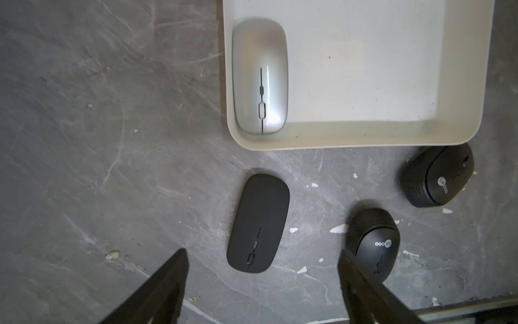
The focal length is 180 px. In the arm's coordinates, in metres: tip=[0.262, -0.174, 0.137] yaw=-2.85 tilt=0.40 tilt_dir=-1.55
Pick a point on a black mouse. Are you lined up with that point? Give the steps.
Black mouse: pixel (261, 214)
Spot straight below the gripper: (248, 194)
Error right in the picture ≈ 0.015 m
Error up in the picture ≈ -0.022 m
Picture right, in the arm's axes = (cos(yaw), sin(yaw)) = (cos(-2.85), sin(-2.85)) = (-0.958, -0.287)
Picture up, in the arm's axes = (-sin(yaw), cos(yaw)) = (0.287, -0.958)
Move = error right × picture right + error up × picture up = 0.015 × (-0.958, -0.287) + (-0.022) × (0.287, -0.958) = (-0.021, 0.017) m
Target = tip + move = (0.262, -0.174) + (-0.021, 0.017) = (0.241, -0.157) m
Length of the move = √((-0.021)² + 0.017²) = 0.027 m
Lined up (within 0.02 m)? 0.027 ≥ 0.02, so no
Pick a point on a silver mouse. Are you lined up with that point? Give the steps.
Silver mouse: pixel (259, 49)
Spot straight below the gripper: (248, 194)
Error right in the picture ≈ 0.012 m
Error up in the picture ≈ 0.146 m
Picture right, in the arm's axes = (cos(yaw), sin(yaw)) = (cos(-2.85), sin(-2.85)) = (-0.958, -0.287)
Picture up, in the arm's axes = (-sin(yaw), cos(yaw)) = (0.287, -0.958)
Move = error right × picture right + error up × picture up = 0.012 × (-0.958, -0.287) + 0.146 × (0.287, -0.958) = (0.030, -0.143) m
Target = tip + move = (0.262, -0.174) + (0.030, -0.143) = (0.292, -0.317) m
Length of the move = √(0.030² + (-0.143)²) = 0.146 m
Lined up (within 0.02 m)? 0.146 ≥ 0.02, so no
